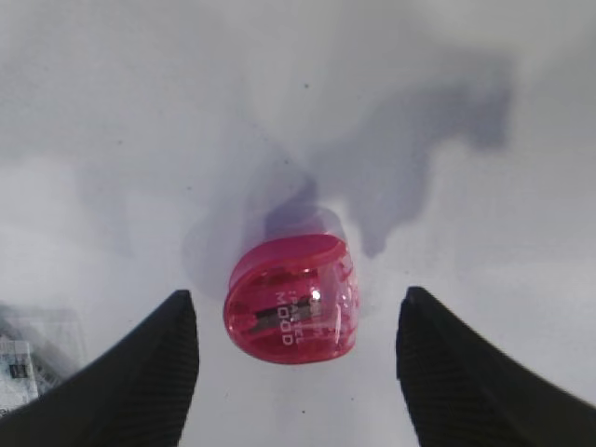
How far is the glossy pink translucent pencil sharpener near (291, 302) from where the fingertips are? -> Approximately 0.5 inches.
